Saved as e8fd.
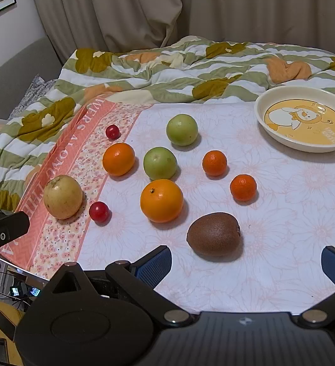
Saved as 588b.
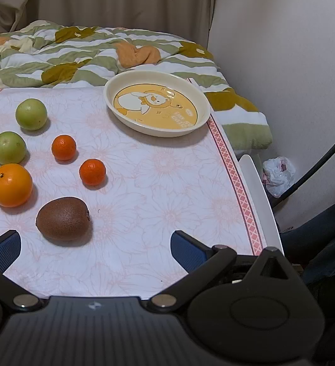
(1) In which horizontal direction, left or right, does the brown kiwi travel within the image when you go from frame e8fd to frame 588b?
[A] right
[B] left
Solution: B
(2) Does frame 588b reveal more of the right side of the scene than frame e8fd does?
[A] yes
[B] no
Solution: A
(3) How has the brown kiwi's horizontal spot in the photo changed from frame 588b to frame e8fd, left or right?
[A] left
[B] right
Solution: B
